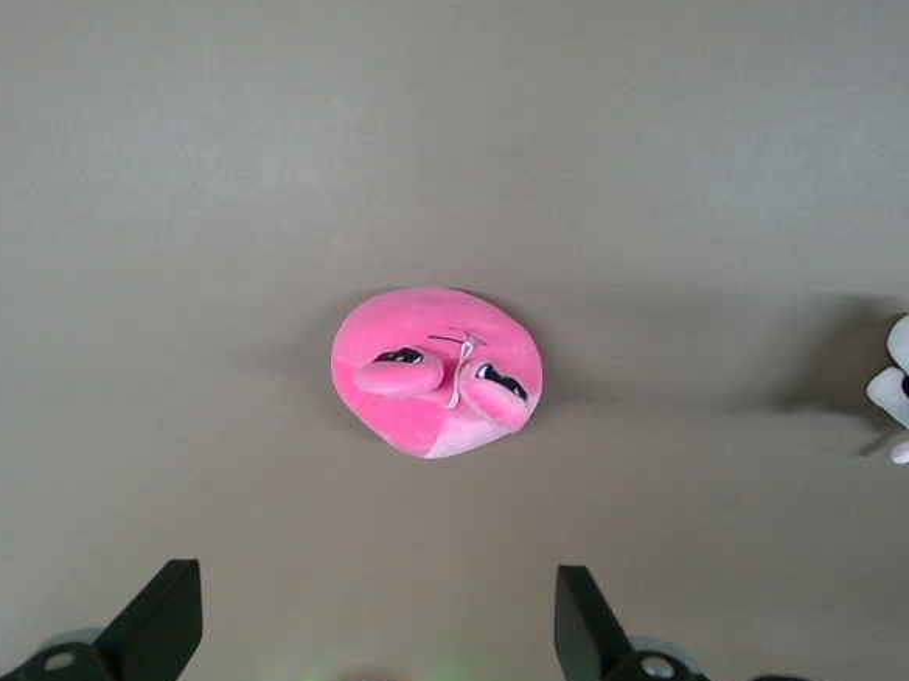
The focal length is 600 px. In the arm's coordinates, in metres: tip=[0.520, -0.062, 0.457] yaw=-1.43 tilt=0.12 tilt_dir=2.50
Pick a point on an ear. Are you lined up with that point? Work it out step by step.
Ear: at (406, 372)
Going straight down, the gripper lands at: (436, 393)
Gap right in the picture ≈ -0.019 m
Gap up in the picture ≈ 0.020 m
Picture right, in the arm's axes = (cos(yaw), sin(yaw)) = (cos(-1.43), sin(-1.43)) = (0.140, -0.990)
Picture up, in the arm's axes = (-sin(yaw), cos(yaw)) = (0.990, 0.140)
Move = gap right × picture right + gap up × picture up = -0.019 × (0.140, -0.990) + 0.020 × (0.990, 0.140) = (0.017, 0.022) m
New position = tip + move = (0.520, -0.062) + (0.017, 0.022) = (0.537, -0.040) m
Length of the move = √(0.017² + 0.022²) = 0.028 m
Lined up (within 0.02 m)? 0.028 ≥ 0.02, so no
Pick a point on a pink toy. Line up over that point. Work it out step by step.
Pink toy: at (437, 369)
Going straight down, the gripper lands at: (436, 393)
Gap right in the picture ≈ 0.002 m
Gap up in the picture ≈ 0.020 m
Picture right, in the arm's axes = (cos(yaw), sin(yaw)) = (cos(-1.43), sin(-1.43)) = (0.140, -0.990)
Picture up, in the arm's axes = (-sin(yaw), cos(yaw)) = (0.990, 0.140)
Move = gap right × picture right + gap up × picture up = 0.002 × (0.140, -0.990) + 0.020 × (0.990, 0.140) = (0.020, 0.001) m
New position = tip + move = (0.520, -0.062) + (0.020, 0.001) = (0.540, -0.061) m
Length of the move = √(0.020² + 0.001²) = 0.02002 m
Already lined up (within 0.02 m)? 0.02002 ≥ 0.02, so no
